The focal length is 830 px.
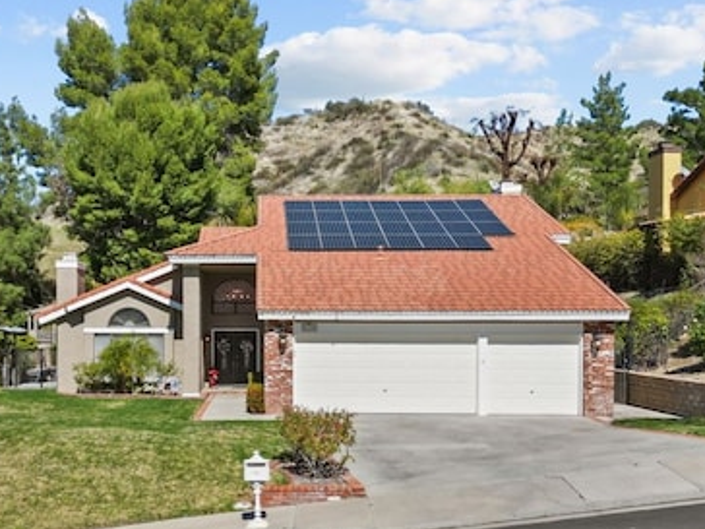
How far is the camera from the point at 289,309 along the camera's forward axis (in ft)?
69.4

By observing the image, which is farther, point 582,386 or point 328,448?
point 582,386

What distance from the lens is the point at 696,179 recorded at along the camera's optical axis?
1584 inches

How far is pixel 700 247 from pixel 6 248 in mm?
34078

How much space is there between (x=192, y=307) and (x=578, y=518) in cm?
1582

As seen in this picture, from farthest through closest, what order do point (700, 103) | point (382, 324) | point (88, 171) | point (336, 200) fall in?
point (700, 103) → point (88, 171) → point (336, 200) → point (382, 324)

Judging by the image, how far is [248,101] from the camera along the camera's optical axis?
4808 centimetres

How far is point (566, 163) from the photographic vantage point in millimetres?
66128

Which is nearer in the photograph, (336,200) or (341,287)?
(341,287)

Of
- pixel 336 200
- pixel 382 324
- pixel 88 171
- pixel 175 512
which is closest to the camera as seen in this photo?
pixel 175 512

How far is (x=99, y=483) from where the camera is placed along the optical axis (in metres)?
13.2

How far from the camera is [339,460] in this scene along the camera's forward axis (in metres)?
15.1

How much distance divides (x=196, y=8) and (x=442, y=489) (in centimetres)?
3932

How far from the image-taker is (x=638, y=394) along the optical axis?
963 inches

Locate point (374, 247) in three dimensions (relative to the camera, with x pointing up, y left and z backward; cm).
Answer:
(50, -62, -2509)

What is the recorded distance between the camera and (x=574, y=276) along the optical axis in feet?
77.4

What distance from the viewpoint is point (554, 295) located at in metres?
22.2

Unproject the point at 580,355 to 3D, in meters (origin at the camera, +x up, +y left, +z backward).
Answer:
(-2.35, -5.72, -21.89)

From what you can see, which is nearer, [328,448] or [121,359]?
[328,448]

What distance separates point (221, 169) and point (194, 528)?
36.0 meters

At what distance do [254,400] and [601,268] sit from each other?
20.6 meters

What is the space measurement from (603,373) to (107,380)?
13992mm

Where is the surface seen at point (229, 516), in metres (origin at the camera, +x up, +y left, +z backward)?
(-3.74, 1.82, -12.01)
